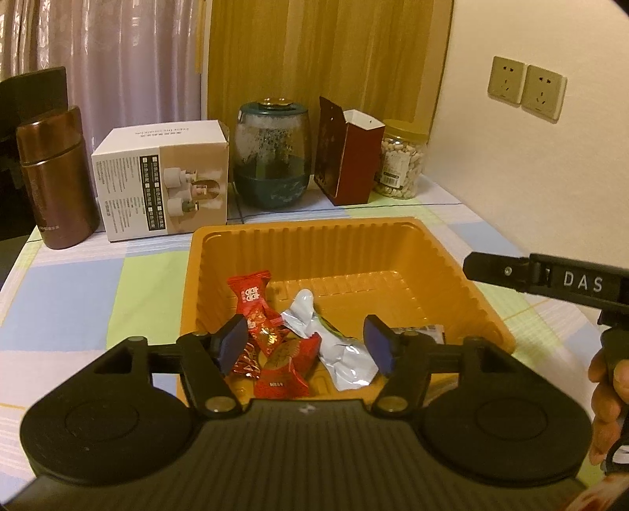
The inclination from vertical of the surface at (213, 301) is 16°.
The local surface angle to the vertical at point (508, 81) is 0°.
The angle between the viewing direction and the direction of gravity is 52°.
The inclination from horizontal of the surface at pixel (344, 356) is 33°.
